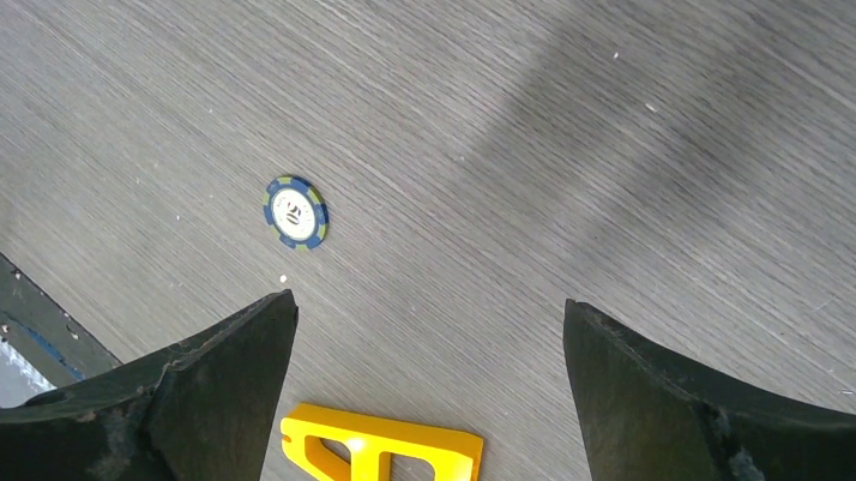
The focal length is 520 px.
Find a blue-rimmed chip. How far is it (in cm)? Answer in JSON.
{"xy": [294, 205], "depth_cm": 26.4}
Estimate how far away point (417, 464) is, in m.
0.300
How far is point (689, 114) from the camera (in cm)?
17.5
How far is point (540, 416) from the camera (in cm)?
25.1
